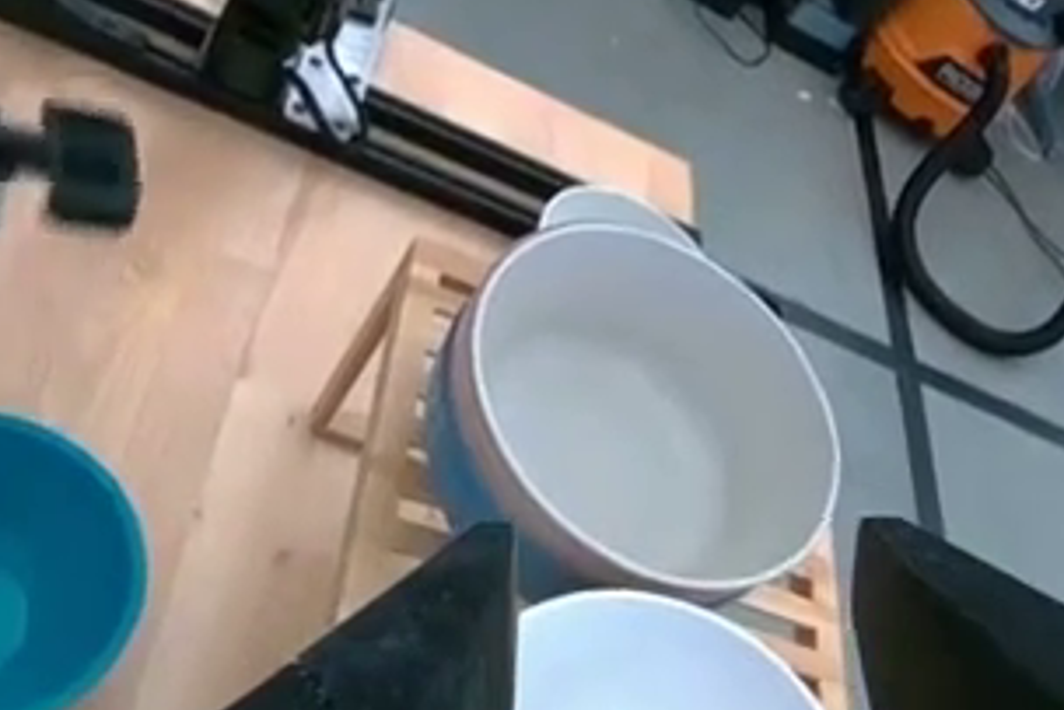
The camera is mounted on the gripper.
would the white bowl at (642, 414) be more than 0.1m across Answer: yes
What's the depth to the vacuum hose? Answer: 2.73m
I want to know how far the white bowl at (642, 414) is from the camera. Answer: 0.53m
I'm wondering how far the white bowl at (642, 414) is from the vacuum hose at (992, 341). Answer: 2.41m
